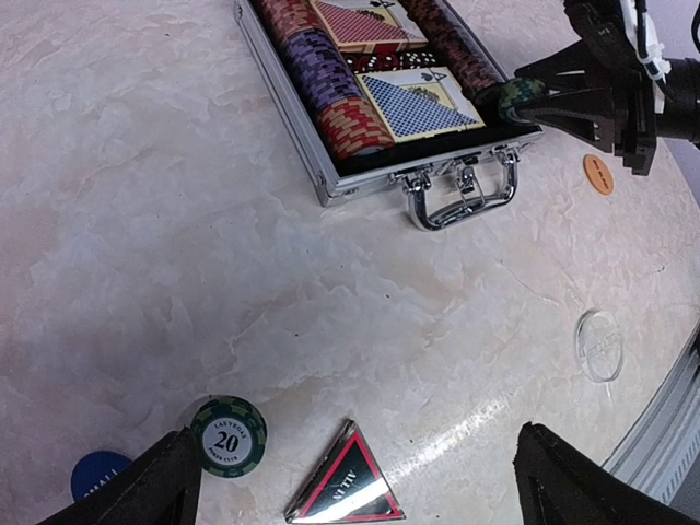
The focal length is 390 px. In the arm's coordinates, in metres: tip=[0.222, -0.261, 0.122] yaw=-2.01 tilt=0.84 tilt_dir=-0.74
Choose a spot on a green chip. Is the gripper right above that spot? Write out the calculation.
Green chip: pixel (230, 427)
Spot straight below the gripper: (290, 424)
Error right in the picture ≈ -0.034 m
Error up in the picture ≈ -0.001 m
Picture right, in the arm's axes = (cos(yaw), sin(yaw)) = (cos(-2.01), sin(-2.01)) = (-0.425, -0.905)
Picture up, in the arm's axes = (-sin(yaw), cos(yaw)) = (0.905, -0.425)
Move = error right · picture right + error up · picture up = -0.034 · (-0.425, -0.905) + (-0.001) · (0.905, -0.425) = (0.014, 0.031) m
Target = tip + move = (0.222, -0.261) + (0.014, 0.031) = (0.236, -0.230) m
Distance to move = √(0.014² + 0.031²) = 0.034 m
Lined up (within 0.02 m)? 0.034 ≥ 0.02, so no
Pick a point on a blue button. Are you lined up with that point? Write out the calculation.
Blue button: pixel (98, 467)
Spot straight below the gripper: (290, 424)
Error right in the picture ≈ -0.109 m
Error up in the picture ≈ -0.032 m
Picture right, in the arm's axes = (cos(yaw), sin(yaw)) = (cos(-2.01), sin(-2.01)) = (-0.425, -0.905)
Picture up, in the arm's axes = (-sin(yaw), cos(yaw)) = (0.905, -0.425)
Move = error right · picture right + error up · picture up = -0.109 · (-0.425, -0.905) + (-0.032) · (0.905, -0.425) = (0.017, 0.112) m
Target = tip + move = (0.222, -0.261) + (0.017, 0.112) = (0.239, -0.149) m
Distance to move = √(0.017² + 0.112²) = 0.113 m
Lined up (within 0.02 m)? 0.113 ≥ 0.02, so no
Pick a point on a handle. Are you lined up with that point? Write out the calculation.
Handle: pixel (417, 183)
Spot straight below the gripper: (290, 424)
Error right in the picture ≈ 0.072 m
Error up in the picture ≈ 0.143 m
Picture right, in the arm's axes = (cos(yaw), sin(yaw)) = (cos(-2.01), sin(-2.01)) = (-0.425, -0.905)
Picture up, in the arm's axes = (-sin(yaw), cos(yaw)) = (0.905, -0.425)
Move = error right · picture right + error up · picture up = 0.072 · (-0.425, -0.905) + 0.143 · (0.905, -0.425) = (0.099, -0.126) m
Target = tip + move = (0.222, -0.261) + (0.099, -0.126) = (0.321, -0.387) m
Distance to move = √(0.099² + (-0.126)²) = 0.160 m
Lined up (within 0.02 m)? 0.160 ≥ 0.02, so no
